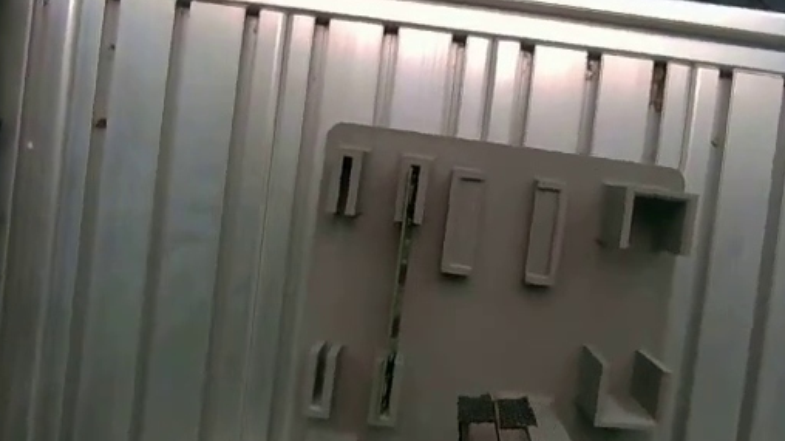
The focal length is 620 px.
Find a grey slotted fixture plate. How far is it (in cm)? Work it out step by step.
Pixel: (543, 249)
Endpoints: (307, 297), (661, 345)
Span in the image = sqrt((661 - 307)**2 + (345 - 297)**2) = 357 px
Real span ~ 20.6 cm
Depth = focal length * real span / span in the image = 620 * 20.6 / 357 = 35.8 cm
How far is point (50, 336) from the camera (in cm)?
34.7
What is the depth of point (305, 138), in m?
0.35
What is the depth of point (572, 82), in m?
0.36
